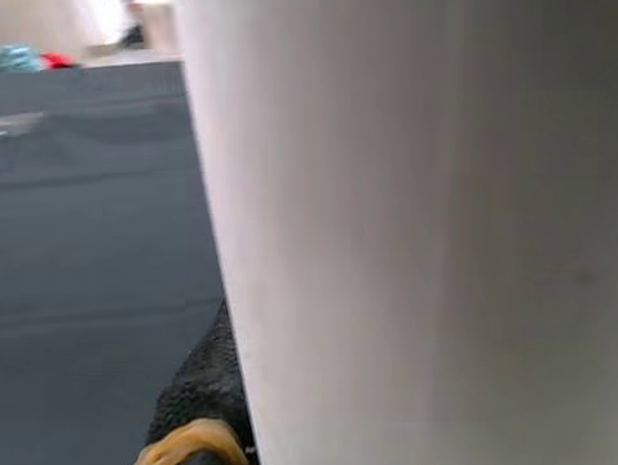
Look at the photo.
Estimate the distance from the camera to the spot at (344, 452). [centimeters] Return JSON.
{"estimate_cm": 6.1}

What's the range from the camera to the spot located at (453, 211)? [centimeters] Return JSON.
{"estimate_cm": 4.7}

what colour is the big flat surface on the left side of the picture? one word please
grey

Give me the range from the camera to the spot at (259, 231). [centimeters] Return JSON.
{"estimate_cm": 5.5}

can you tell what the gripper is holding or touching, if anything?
it's not clear, since the big pale surface blocks most of the view.

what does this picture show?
a large, smooth pale surface fills most of the view, with a dark grey surface on the left, a black textured thing with an orange-yellow band at the bottom, and some blurry colourful items at the top left.

